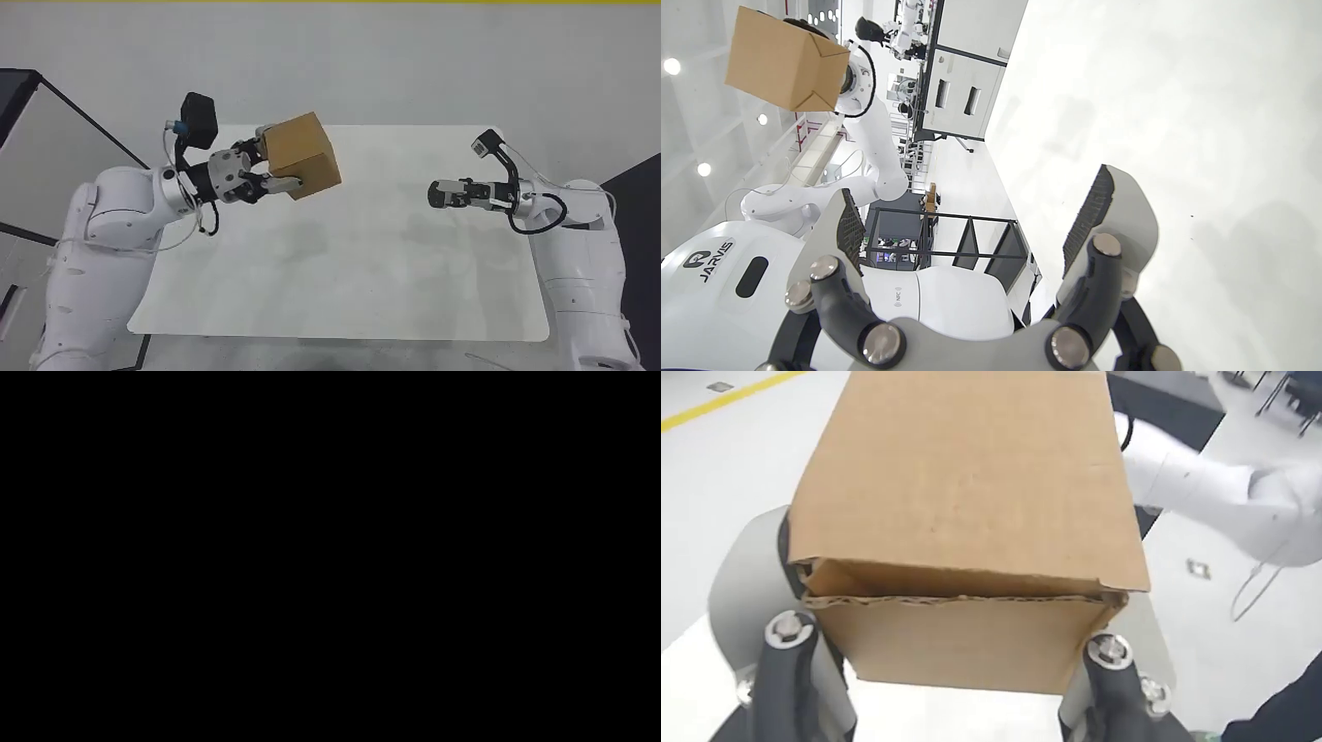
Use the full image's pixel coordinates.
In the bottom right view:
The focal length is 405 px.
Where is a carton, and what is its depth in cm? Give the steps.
Position in the image: (969, 502)
Endpoints: (789, 520), (1140, 535)
Size in pixels = √((1140 - 789)² + (535 - 520)²) = 351 px
Physical size ≈ 7.8 cm
Distance from the camera = focal length · physical size / size in pixels = 405 · 7.8 / 351 = 9.0 cm
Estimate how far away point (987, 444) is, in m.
0.103
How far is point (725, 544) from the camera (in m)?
1.508
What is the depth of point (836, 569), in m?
0.086
